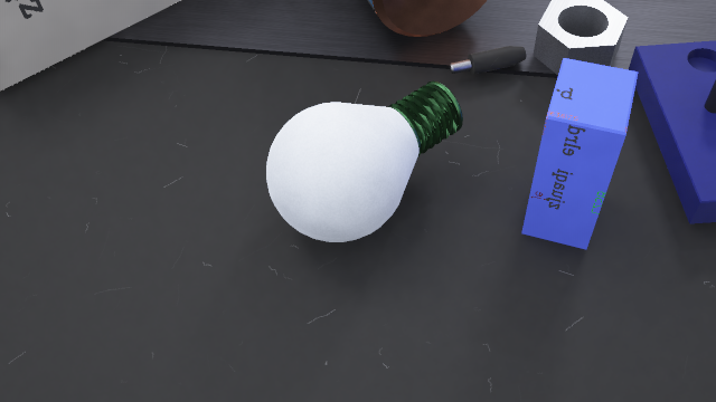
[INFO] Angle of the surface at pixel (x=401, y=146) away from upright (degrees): 33 deg
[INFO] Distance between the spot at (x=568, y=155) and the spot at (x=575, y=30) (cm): 14 centimeters
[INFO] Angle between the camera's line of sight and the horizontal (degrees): 52 deg
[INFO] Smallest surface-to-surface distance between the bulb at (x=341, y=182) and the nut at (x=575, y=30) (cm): 7 centimeters
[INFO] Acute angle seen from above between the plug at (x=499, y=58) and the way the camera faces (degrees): 80 deg
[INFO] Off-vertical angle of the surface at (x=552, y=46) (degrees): 0 deg
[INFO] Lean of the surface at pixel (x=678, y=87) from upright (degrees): 90 deg
